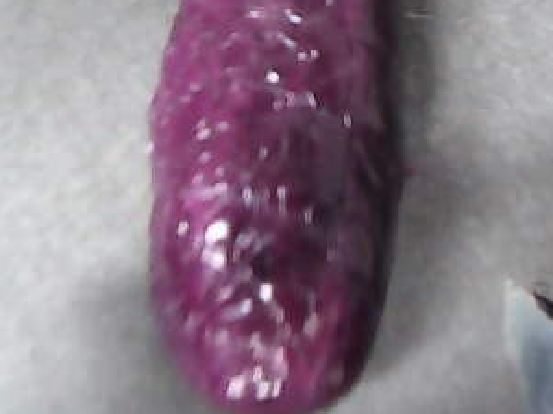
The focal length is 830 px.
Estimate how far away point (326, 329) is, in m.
0.131
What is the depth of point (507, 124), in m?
0.165
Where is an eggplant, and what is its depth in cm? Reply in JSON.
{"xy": [276, 170], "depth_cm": 13.3}
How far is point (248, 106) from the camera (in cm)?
13.6
